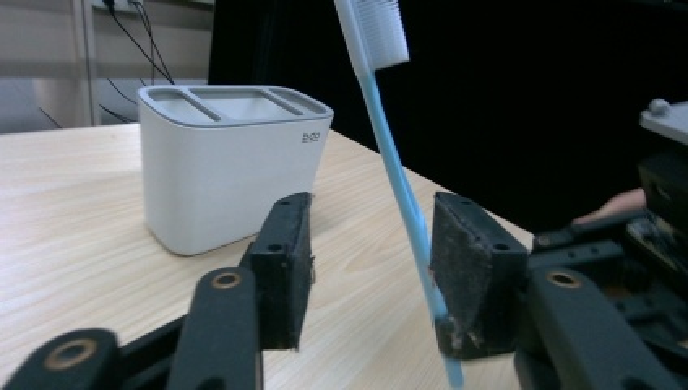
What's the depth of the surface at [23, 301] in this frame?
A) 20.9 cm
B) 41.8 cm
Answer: A)
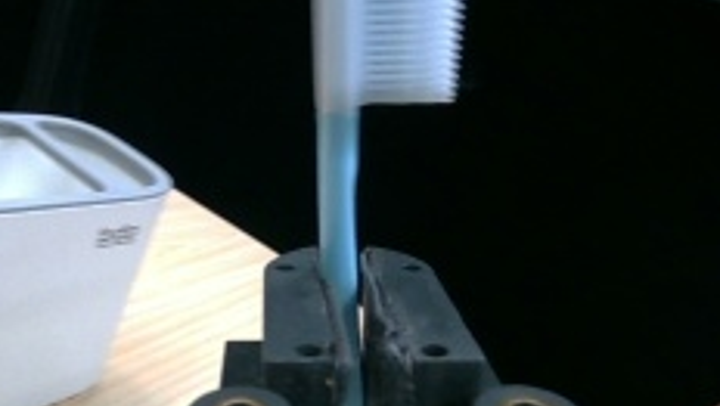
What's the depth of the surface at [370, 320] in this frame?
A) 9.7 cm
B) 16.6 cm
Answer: A)
